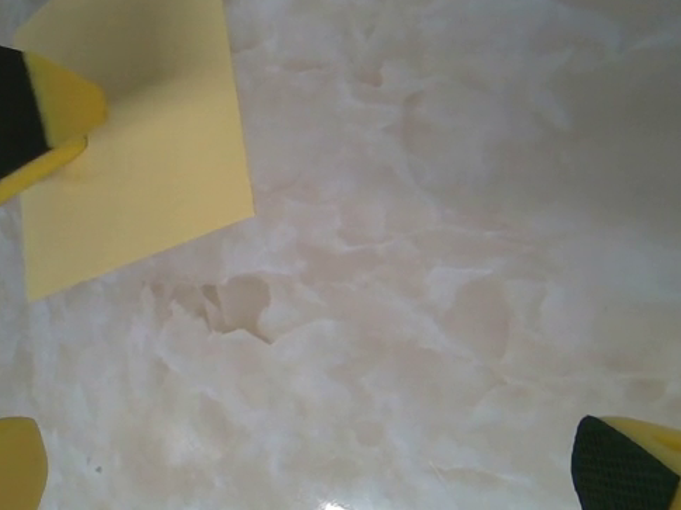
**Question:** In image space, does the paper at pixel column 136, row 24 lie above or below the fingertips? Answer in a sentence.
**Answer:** The paper at pixel column 136, row 24 appears above the fingertips in the picture.

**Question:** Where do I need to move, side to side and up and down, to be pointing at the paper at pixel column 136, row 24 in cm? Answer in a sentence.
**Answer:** The lateral and vertical move bringing the gripper in line with the paper is 9cm left and 5cm up.

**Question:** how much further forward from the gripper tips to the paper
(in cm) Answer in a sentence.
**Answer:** Along the gripper's pointing direction, the paper lies ahead of the fingertips by 25cm.

